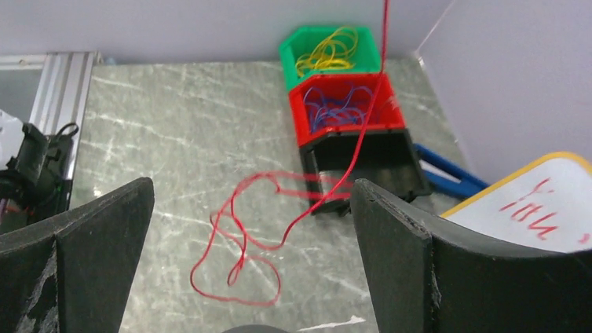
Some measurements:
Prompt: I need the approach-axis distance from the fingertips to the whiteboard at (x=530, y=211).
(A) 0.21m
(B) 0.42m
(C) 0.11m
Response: (C)

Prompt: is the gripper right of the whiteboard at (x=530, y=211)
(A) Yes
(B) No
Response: (B)

